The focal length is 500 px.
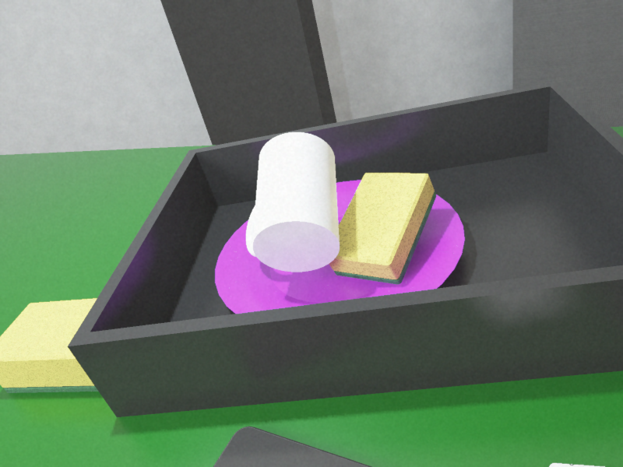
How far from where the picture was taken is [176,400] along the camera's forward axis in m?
0.35

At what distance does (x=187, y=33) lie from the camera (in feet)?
6.04

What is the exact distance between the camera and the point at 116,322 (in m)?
0.36

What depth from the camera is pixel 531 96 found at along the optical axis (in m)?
0.50

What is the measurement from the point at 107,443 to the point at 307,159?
0.832 ft

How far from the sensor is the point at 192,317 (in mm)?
433

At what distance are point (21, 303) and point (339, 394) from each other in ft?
1.23

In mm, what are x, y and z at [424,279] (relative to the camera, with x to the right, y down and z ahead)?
(88, 36, 387)

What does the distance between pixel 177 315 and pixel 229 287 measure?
0.06 m

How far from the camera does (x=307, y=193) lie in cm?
37.7

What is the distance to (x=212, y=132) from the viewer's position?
6.805 feet

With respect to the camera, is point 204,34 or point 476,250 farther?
point 204,34

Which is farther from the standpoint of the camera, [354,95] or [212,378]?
[354,95]

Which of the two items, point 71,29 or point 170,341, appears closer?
point 170,341

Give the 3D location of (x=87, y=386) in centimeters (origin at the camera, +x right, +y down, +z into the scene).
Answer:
(-17.5, 11.9, 38.7)

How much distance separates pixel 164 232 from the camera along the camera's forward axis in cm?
45.6

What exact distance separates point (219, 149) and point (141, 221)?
14.8 cm
